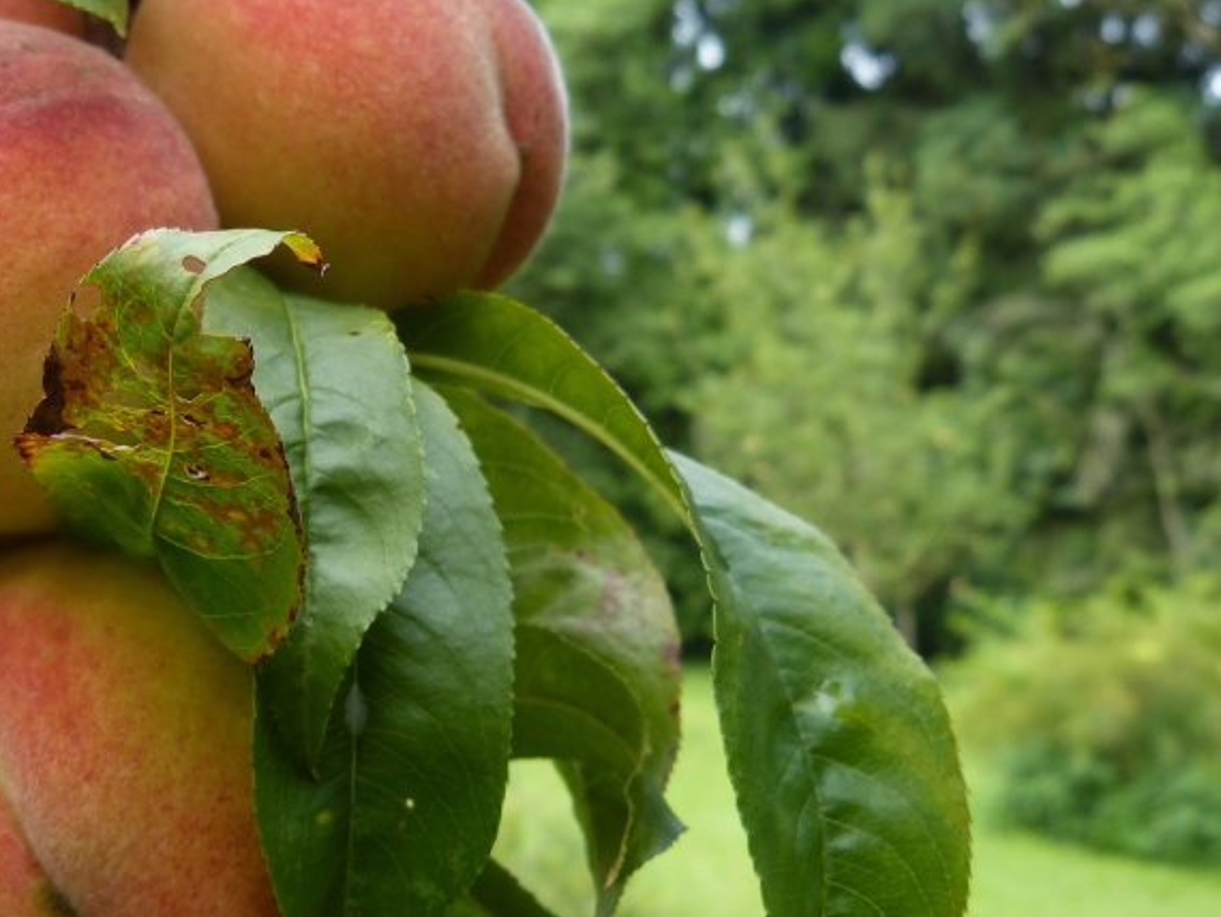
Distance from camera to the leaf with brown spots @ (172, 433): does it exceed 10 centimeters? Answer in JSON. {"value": true}
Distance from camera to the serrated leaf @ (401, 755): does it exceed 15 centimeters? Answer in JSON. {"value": true}
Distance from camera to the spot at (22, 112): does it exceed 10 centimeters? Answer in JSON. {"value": true}
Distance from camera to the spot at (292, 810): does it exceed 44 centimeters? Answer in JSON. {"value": false}
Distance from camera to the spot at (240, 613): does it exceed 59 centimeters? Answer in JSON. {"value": false}
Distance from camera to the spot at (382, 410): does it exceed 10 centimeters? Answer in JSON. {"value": true}
